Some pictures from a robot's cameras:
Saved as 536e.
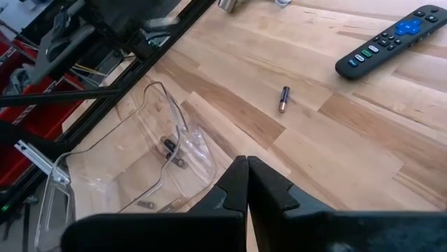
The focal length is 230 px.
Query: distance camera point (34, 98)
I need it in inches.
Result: 20.0
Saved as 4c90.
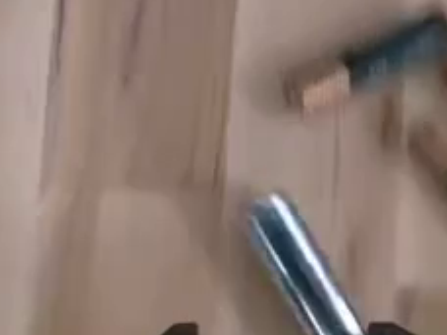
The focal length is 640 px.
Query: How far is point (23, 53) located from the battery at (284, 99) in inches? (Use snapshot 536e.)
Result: 85.4
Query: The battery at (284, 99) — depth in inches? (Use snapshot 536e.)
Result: 13.8
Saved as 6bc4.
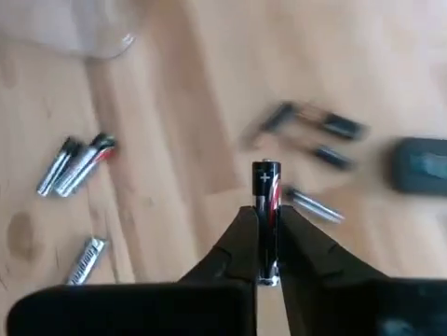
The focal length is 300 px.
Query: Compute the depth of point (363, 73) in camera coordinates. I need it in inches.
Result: 9.2
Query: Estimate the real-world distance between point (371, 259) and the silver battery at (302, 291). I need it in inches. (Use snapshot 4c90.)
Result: 0.8
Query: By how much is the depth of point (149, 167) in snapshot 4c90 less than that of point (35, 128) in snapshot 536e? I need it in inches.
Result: 65.7
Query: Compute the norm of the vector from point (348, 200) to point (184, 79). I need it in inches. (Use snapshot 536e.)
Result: 16.0
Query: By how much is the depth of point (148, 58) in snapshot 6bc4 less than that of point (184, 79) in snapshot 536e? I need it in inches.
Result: 11.4
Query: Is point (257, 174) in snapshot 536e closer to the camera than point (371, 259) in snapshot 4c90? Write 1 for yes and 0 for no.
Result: 1
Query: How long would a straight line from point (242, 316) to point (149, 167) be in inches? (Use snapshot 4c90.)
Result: 1.7
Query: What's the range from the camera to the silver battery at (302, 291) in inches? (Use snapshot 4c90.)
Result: 5.9
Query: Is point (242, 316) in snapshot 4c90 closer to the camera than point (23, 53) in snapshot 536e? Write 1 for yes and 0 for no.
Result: 1
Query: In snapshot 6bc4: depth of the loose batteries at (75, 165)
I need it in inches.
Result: 8.6
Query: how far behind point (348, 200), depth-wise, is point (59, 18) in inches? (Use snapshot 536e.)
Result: 33.8
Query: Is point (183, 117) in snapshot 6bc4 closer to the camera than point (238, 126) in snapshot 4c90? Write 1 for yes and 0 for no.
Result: 0
